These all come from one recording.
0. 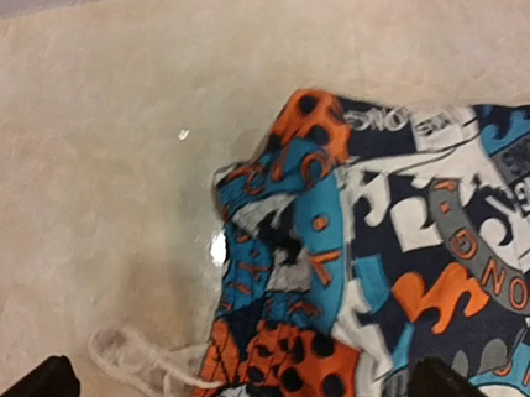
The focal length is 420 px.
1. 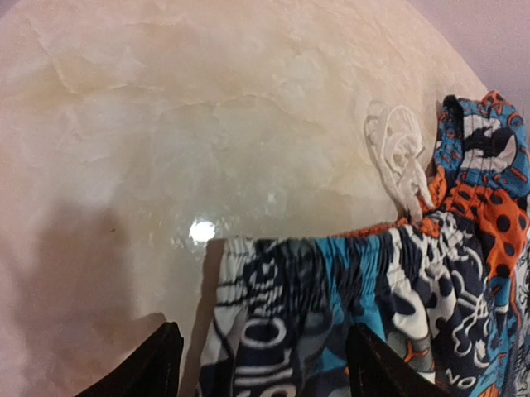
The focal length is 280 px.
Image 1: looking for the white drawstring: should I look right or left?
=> right
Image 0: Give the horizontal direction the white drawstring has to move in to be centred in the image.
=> right
